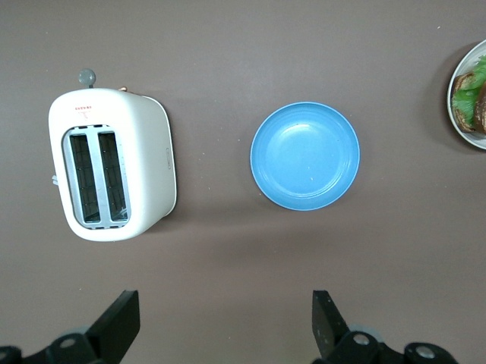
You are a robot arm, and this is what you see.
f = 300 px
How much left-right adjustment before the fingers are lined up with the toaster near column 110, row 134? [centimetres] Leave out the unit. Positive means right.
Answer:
-18.5
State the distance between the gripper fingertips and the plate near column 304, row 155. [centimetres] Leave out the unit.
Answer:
42.0
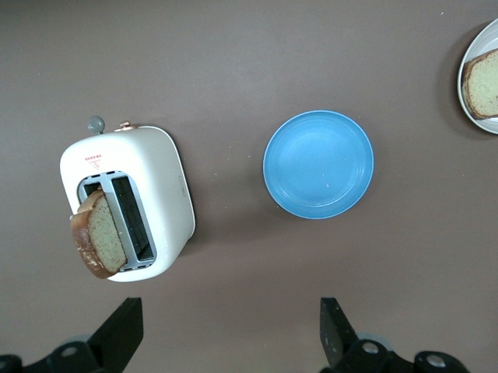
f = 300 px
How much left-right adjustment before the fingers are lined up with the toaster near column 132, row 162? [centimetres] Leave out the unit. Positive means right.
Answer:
-15.2
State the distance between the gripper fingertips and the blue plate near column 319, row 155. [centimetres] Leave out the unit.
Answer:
42.8
